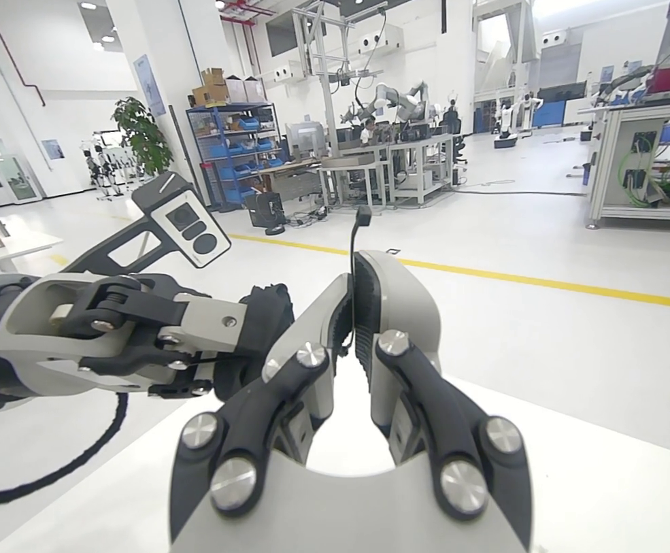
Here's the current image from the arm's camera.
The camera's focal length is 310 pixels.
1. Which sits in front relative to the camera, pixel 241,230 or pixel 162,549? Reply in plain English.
Pixel 162,549, by the look of it.
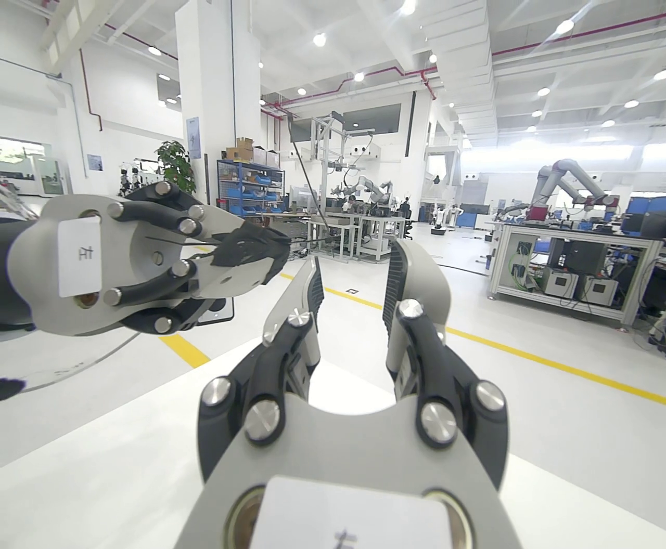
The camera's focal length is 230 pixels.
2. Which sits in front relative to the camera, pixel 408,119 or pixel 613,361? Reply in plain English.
Pixel 613,361, by the look of it.
